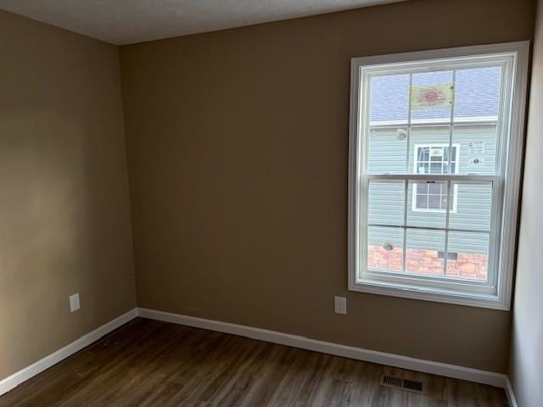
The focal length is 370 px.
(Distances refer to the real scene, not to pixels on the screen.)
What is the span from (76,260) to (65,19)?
167 centimetres

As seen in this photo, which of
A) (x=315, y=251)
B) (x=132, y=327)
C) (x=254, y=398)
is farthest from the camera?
(x=132, y=327)

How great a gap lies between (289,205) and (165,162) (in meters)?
1.13

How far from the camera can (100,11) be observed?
226cm

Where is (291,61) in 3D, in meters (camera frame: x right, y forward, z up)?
(0.14, 2.51, 0.97)

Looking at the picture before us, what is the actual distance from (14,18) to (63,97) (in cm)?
52

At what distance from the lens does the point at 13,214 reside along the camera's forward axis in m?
2.31

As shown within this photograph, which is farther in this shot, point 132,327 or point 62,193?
point 132,327

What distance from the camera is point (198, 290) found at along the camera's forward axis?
308 cm

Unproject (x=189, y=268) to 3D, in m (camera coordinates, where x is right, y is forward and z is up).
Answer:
(-0.68, 3.08, -0.54)

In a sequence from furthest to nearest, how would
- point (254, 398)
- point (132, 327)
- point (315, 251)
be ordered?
point (132, 327)
point (315, 251)
point (254, 398)

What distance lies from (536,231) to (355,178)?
102 centimetres

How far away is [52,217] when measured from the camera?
256 centimetres

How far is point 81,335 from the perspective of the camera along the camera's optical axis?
280 cm

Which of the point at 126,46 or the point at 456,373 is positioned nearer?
the point at 456,373

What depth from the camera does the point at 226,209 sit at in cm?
286

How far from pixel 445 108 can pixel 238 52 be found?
1.44 meters

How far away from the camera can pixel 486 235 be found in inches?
88.6

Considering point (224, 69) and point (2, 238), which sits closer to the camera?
point (2, 238)

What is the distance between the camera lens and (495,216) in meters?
2.20

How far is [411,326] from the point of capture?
2432mm

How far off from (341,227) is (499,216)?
94cm

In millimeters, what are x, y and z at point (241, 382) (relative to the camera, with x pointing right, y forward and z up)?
(-194, 2367, -1154)
